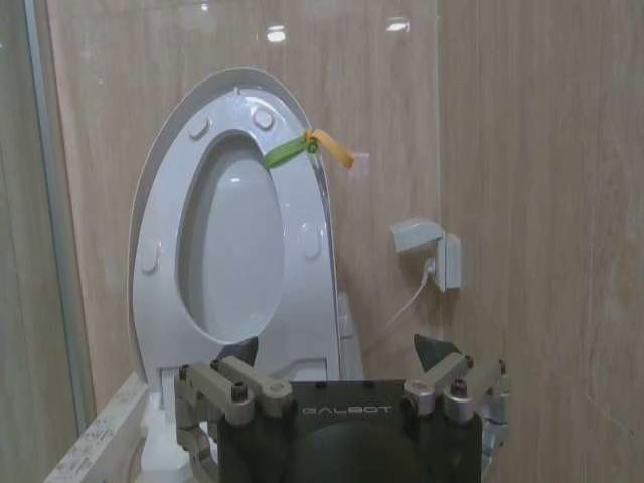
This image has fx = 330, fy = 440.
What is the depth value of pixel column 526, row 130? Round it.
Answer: Depth: 49cm.
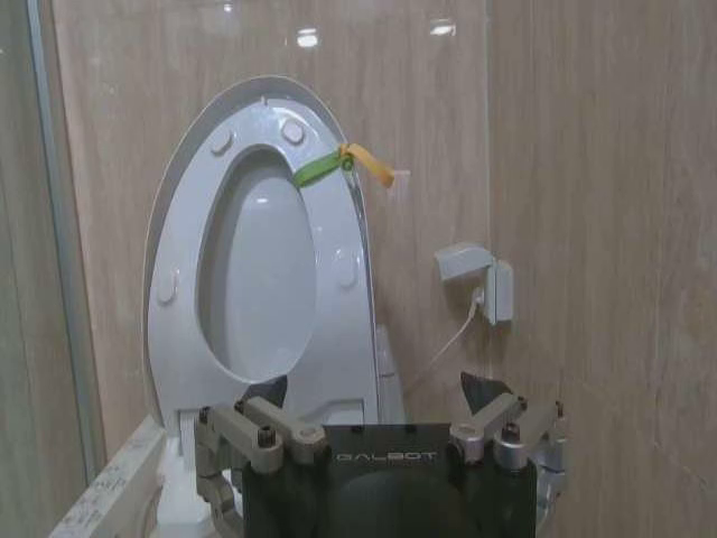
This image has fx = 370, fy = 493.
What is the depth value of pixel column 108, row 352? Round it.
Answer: Depth: 97cm.
